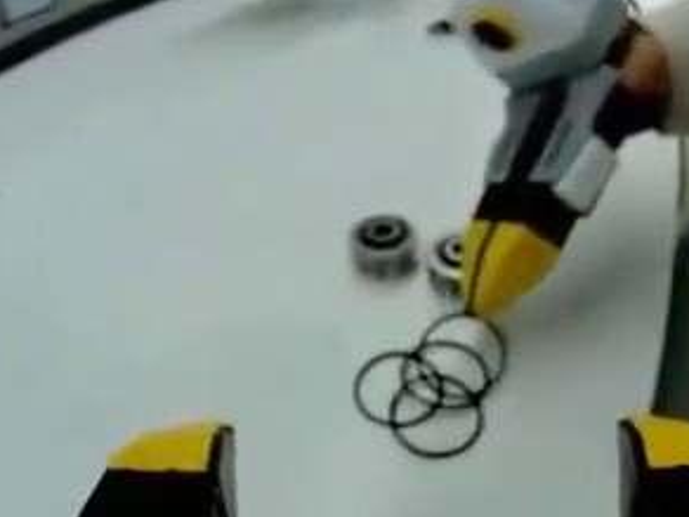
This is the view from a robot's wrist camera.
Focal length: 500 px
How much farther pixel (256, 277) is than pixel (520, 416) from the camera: 9.5 cm.
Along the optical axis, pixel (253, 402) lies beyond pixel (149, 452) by 14.9 cm.
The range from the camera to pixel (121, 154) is 46.6 cm.
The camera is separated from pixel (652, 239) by 29.0 cm.
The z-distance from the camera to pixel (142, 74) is 65.8 cm.
